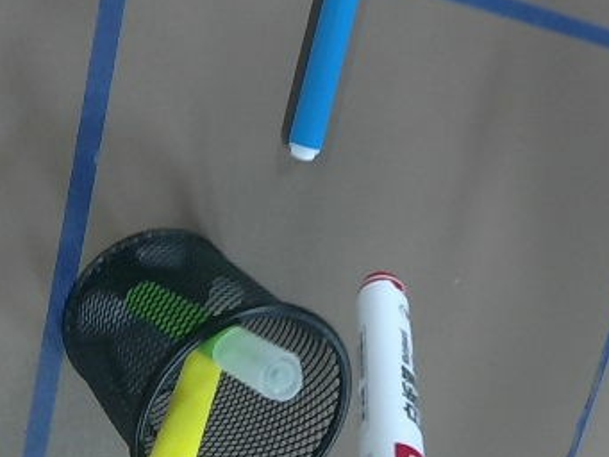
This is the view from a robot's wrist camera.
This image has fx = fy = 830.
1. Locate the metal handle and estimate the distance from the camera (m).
not in the image
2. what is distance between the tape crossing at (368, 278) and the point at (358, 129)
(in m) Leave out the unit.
tape crossing not visible
3. Between the point at (134, 120) and the point at (520, 304), what's the distance? (in m) Leave out the unit.
0.281
4. Next, the distance between the red pen at (397, 454) and the point at (83, 111). (in m) Leave out the unit.
0.211
5. need distance the point at (263, 456) to the point at (468, 397)
(in m) Leave out the unit.
0.216
